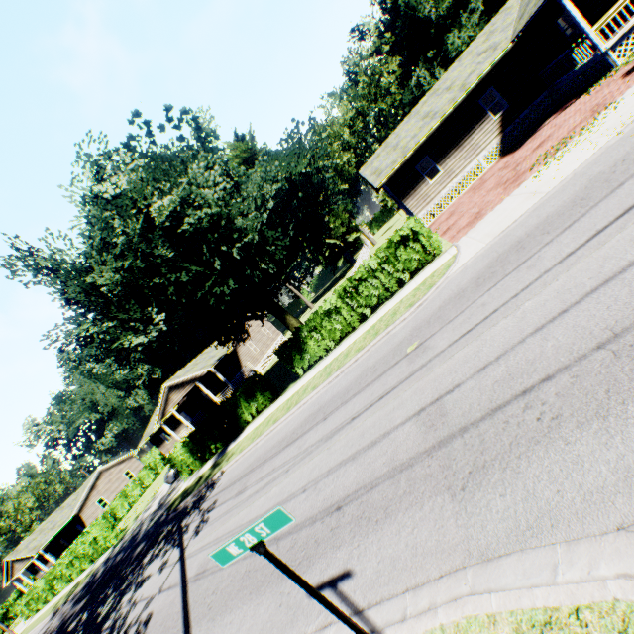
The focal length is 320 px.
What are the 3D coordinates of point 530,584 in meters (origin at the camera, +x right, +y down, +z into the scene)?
(1.96, 2.46, 2.90)

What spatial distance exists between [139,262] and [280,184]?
6.63 meters

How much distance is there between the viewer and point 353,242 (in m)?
47.6

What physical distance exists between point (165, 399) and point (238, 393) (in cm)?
1917

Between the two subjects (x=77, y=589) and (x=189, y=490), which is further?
(x=77, y=589)

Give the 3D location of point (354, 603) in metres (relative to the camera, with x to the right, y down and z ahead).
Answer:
(0.50, 3.84, 4.25)

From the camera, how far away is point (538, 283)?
21.1 feet

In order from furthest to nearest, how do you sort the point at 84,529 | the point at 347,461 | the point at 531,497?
the point at 84,529, the point at 347,461, the point at 531,497

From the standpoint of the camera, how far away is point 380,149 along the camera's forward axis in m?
25.6

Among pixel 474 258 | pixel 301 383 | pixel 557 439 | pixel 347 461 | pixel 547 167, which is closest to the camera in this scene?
pixel 557 439

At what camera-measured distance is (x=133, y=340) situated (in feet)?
40.2

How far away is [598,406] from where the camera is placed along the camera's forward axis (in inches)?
143

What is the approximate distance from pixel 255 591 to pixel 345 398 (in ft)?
17.1

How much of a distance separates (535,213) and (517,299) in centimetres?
431

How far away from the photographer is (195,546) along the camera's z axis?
1066 centimetres

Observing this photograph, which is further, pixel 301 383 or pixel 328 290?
pixel 328 290

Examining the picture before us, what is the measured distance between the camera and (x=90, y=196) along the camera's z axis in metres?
12.5

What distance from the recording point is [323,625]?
437 centimetres

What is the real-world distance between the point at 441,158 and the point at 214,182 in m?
15.4

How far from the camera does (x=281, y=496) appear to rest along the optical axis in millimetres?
8344

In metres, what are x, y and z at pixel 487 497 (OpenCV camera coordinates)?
(2.08, 2.20, 3.86)

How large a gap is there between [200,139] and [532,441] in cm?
1503

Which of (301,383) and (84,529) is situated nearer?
(301,383)
